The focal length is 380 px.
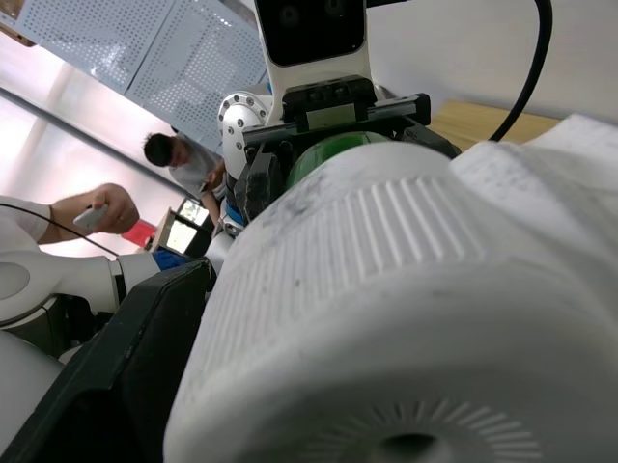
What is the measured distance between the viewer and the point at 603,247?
62 millimetres

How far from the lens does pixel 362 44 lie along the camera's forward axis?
16.2 cm

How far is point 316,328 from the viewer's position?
0.170ft

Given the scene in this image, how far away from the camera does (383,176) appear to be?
74 millimetres

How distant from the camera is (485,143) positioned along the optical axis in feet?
0.26

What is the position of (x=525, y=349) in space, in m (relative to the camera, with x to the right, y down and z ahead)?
(0.028, 0.015, 0.049)

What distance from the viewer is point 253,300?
2.46 inches

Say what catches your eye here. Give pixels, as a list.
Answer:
- person (175, 155)

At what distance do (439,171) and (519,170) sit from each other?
14 millimetres

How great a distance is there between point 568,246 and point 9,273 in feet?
1.21

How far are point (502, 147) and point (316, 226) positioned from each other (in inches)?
1.64

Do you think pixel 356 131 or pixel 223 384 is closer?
pixel 223 384

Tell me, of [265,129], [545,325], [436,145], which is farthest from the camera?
[265,129]

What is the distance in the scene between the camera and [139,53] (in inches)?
51.49

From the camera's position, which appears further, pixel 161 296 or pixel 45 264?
pixel 45 264

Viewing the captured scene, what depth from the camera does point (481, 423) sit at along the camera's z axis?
54 mm

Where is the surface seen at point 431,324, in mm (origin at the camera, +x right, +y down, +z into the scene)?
(16, 12, 50)

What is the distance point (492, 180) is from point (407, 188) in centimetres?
1.7
